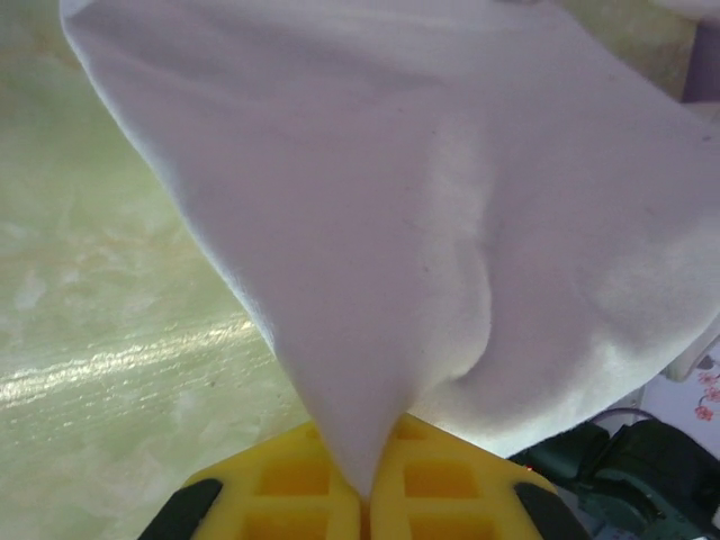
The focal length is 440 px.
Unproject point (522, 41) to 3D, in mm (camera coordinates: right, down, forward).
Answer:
(102, -143, 275)

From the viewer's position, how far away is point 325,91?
0.680ft

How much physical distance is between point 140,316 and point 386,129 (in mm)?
147

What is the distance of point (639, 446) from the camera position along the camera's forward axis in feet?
1.162

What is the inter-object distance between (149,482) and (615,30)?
1.573ft

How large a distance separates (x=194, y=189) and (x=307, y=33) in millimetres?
95

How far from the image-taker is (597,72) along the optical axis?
0.284m

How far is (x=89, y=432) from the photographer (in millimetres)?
191

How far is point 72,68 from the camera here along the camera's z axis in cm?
15.9

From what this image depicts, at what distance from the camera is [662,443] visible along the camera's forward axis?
1.154ft

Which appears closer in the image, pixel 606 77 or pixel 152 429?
pixel 152 429

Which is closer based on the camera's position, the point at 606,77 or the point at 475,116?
the point at 475,116

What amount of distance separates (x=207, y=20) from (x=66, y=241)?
10.2 cm

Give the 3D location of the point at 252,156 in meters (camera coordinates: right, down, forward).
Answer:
(-0.044, -0.046, 0.180)

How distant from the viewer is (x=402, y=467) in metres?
0.069

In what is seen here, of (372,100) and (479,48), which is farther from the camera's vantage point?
(479,48)

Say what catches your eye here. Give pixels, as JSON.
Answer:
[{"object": "cloth", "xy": [450, 225]}]

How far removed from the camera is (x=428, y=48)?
242 millimetres
